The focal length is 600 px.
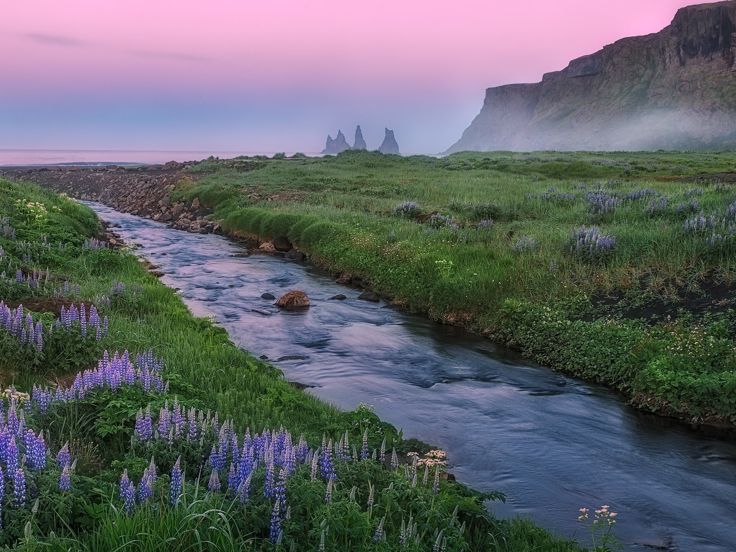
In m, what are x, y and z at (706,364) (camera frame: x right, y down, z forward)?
(5.44, 1.43, 9.95)

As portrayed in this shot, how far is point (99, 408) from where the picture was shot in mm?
5834

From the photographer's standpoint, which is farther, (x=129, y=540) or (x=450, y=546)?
(x=450, y=546)

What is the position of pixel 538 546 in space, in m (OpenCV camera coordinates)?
(1.52, 2.43, 5.46)

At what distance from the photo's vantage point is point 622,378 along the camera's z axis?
1076 cm

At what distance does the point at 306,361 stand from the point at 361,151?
200ft

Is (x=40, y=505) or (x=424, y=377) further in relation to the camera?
(x=424, y=377)

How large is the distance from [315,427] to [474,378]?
192 inches

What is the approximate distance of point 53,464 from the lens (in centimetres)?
435

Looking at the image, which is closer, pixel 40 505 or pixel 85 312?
pixel 40 505

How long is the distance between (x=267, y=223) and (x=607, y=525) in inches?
850

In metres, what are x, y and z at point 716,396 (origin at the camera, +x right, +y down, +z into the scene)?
(5.28, 1.83, 9.39)

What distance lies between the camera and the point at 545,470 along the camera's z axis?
7.94 metres

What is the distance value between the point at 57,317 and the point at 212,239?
19276mm

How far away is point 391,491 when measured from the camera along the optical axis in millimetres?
4883

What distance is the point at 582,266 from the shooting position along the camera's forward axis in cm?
1415

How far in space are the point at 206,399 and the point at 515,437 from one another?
14.9 feet

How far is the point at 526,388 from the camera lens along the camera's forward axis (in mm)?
10862

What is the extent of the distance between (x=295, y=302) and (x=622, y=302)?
7694 millimetres

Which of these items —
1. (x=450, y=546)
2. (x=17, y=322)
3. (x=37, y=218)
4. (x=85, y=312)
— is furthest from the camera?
(x=37, y=218)

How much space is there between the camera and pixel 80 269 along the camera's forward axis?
1387cm

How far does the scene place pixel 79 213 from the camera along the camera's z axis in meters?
23.3

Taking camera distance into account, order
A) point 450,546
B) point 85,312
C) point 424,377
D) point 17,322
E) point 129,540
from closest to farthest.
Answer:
point 129,540, point 450,546, point 17,322, point 85,312, point 424,377
